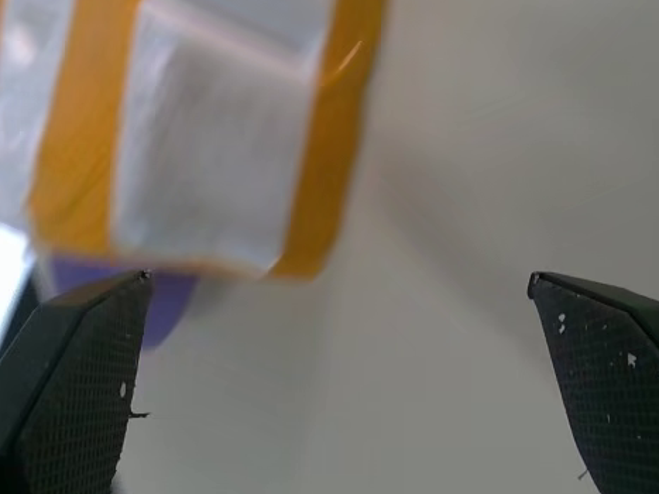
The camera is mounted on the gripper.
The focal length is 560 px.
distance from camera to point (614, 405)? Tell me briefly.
Looks like 0.08 meters.
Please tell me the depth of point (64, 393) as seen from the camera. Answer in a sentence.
I'd say 0.06 meters.
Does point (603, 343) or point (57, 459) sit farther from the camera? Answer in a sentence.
Point (603, 343) is further away.
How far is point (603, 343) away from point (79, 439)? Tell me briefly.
0.07 meters or so.
